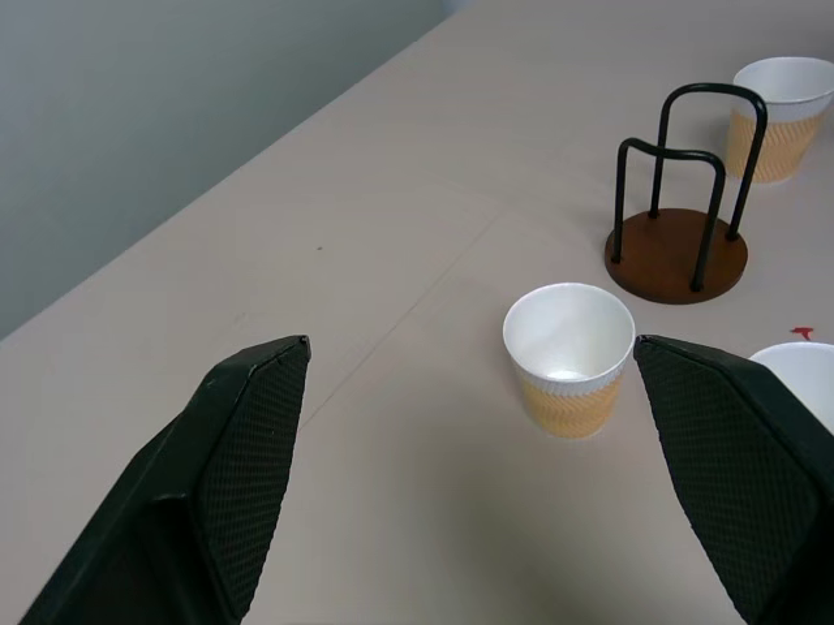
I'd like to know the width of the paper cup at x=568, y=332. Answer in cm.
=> Approximately 6.7 centimetres.
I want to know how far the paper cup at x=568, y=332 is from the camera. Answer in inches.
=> Approximately 12.8 inches.
